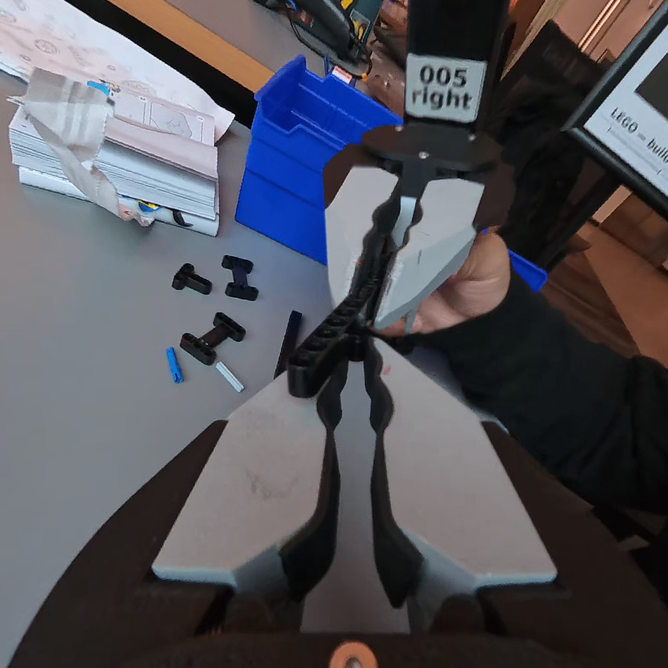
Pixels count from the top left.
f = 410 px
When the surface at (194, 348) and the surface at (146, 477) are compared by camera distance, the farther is the surface at (194, 348).
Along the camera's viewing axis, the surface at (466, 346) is 13.0 in out.
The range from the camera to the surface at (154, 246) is 12.5 in.
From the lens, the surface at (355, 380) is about 12.3 in away.
